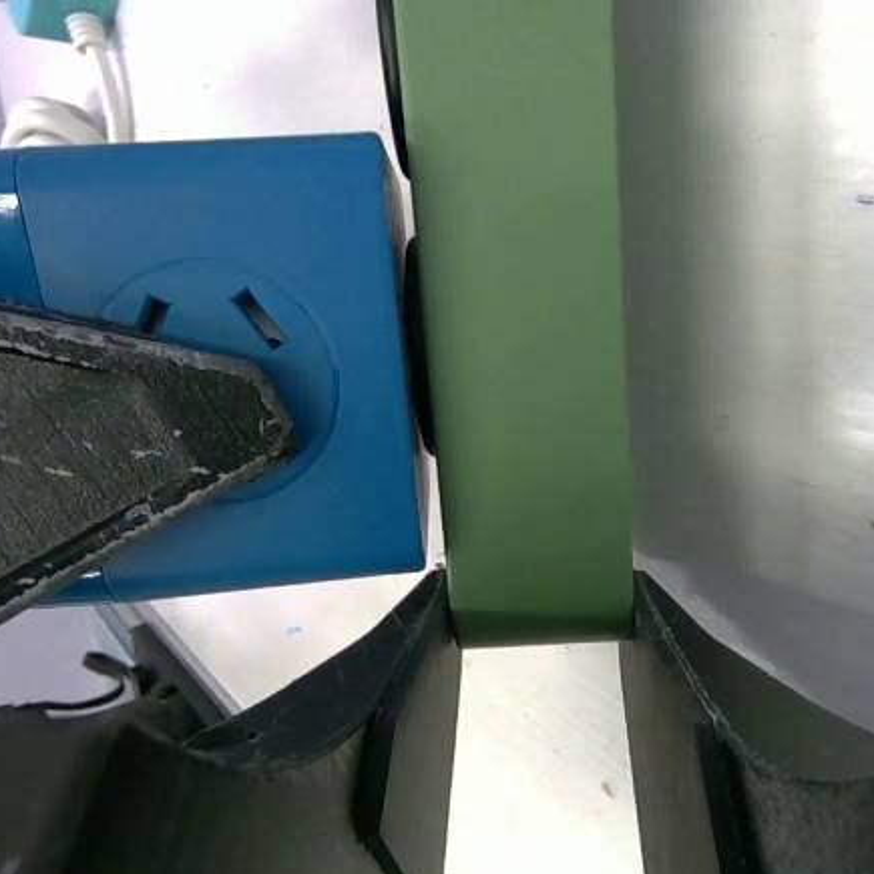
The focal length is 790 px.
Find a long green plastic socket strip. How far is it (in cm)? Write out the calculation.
Location: (507, 95)
Opposite edges: (422, 323), (620, 315)
Size in pixels = √((620 - 422)² + (323 - 315)²) = 198 px
Physical size ≈ 2.8 cm
Distance from the camera = focal length · physical size / size in pixels = 790 · 2.8 / 198 = 11.2 cm
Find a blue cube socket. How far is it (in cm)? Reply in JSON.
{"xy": [252, 250], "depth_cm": 9.7}
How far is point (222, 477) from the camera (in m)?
0.097
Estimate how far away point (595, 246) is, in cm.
10.9
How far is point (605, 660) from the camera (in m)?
0.178
